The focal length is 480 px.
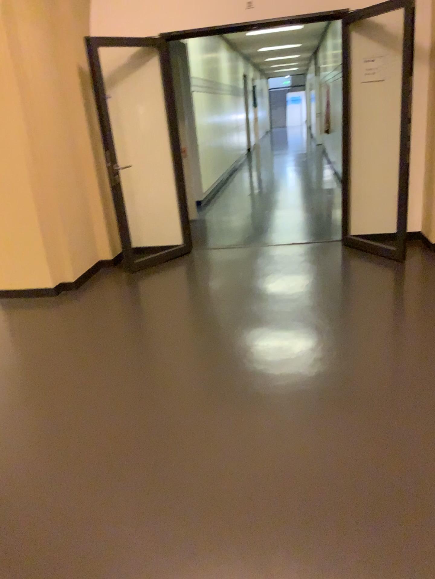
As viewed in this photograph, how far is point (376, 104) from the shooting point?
4598 mm

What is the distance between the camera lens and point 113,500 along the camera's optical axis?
201cm

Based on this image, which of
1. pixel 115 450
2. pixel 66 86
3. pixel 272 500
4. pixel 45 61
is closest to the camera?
pixel 272 500

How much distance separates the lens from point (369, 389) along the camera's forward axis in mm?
2596

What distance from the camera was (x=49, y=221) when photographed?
4301 mm

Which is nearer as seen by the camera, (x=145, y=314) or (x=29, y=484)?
(x=29, y=484)

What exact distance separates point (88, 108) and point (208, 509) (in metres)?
3.98

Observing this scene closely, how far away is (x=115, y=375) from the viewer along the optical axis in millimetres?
3002

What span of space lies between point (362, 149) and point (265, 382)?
2.98 meters

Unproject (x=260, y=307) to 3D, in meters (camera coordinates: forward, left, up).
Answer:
(3.77, -0.34, -0.19)

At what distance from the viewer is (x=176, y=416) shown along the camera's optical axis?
2.54 m

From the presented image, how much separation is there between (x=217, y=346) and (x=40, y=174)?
2.24 m

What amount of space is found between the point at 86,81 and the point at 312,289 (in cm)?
295

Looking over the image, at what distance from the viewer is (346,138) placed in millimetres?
4812

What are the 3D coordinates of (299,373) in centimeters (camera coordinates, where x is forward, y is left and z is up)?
(281, -48, -52)

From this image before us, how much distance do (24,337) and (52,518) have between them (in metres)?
1.99

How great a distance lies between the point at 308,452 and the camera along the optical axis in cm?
217

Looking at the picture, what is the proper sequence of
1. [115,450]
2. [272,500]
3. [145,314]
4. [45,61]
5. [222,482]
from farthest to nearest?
[45,61] → [145,314] → [115,450] → [222,482] → [272,500]

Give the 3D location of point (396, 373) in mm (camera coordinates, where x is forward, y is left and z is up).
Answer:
(2715, -1009, -506)

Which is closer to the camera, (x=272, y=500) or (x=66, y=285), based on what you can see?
(x=272, y=500)

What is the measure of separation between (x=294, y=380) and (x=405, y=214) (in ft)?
7.53

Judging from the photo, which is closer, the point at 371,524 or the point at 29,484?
the point at 371,524

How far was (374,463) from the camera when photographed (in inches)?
81.4
